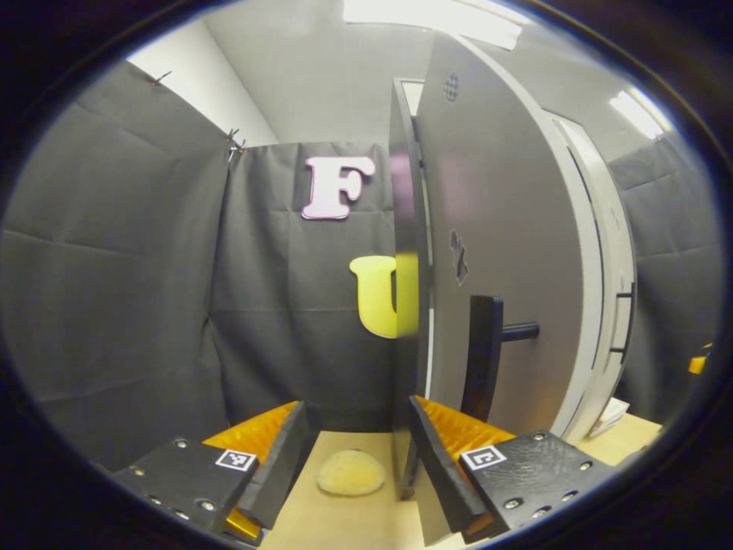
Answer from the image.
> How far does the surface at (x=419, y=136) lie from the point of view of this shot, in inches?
~13.7 in.
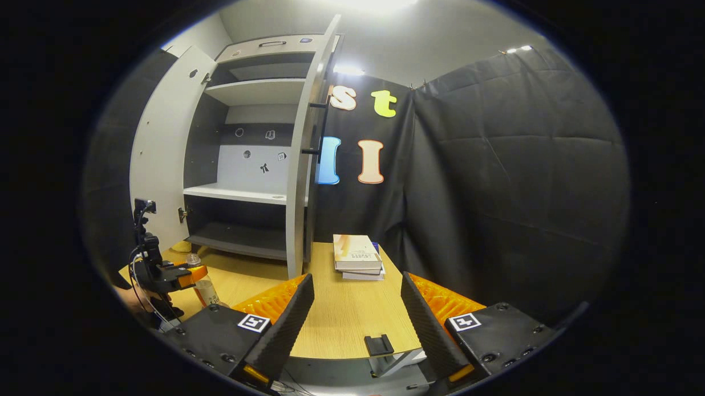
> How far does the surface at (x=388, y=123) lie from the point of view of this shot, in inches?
~48.1 in.
